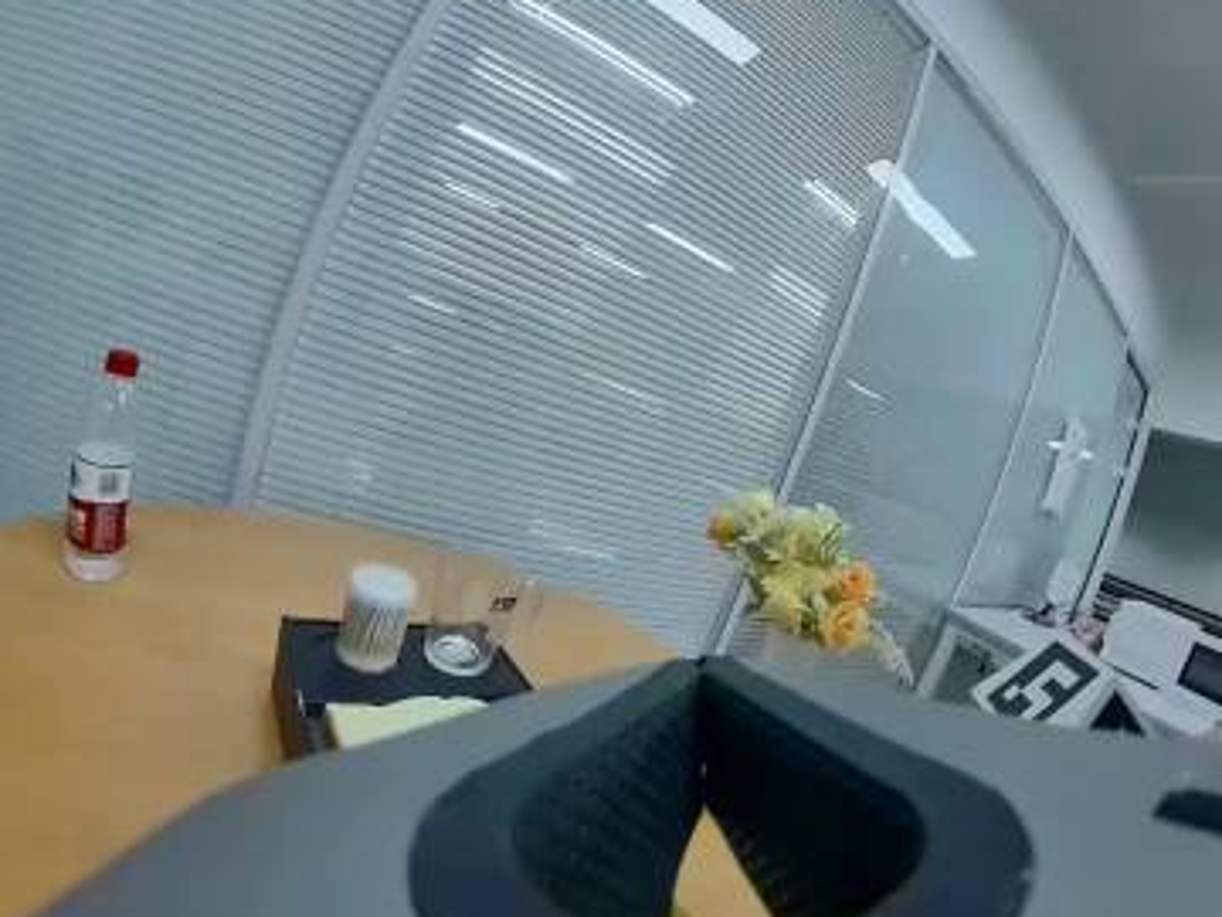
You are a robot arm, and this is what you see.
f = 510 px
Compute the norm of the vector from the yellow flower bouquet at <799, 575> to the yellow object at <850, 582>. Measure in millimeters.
55 millimeters
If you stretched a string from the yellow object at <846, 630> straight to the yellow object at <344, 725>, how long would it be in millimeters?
377 millimeters
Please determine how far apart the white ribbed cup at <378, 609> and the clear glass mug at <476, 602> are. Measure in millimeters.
80 millimeters
